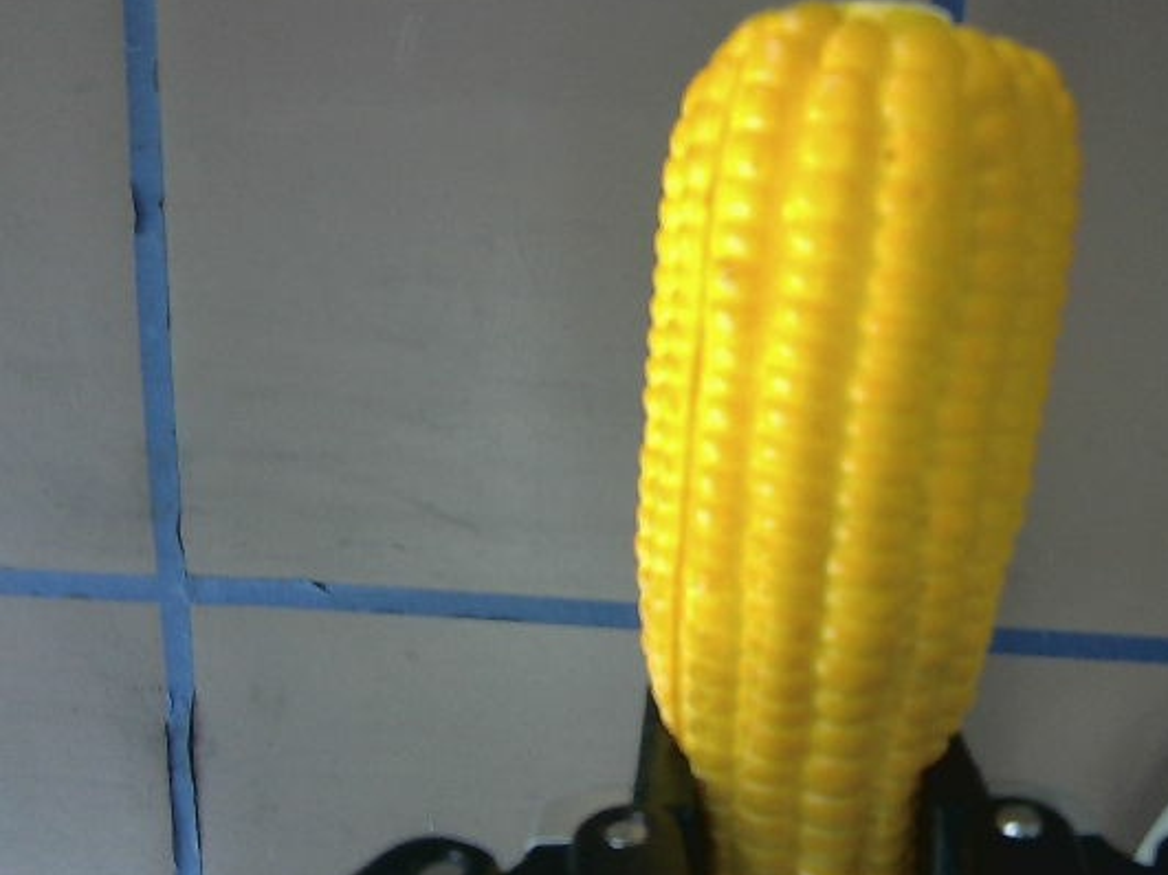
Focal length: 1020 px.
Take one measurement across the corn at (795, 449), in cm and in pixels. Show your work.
Actual span ≈ 4.6 cm
Opposite edges: (646, 433), (1031, 475)
Apparent span = sqrt((1031 - 646)^2 + (475 - 433)^2) = 387 px
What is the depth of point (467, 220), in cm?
31.5
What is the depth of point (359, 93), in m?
0.31
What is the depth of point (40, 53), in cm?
30.7
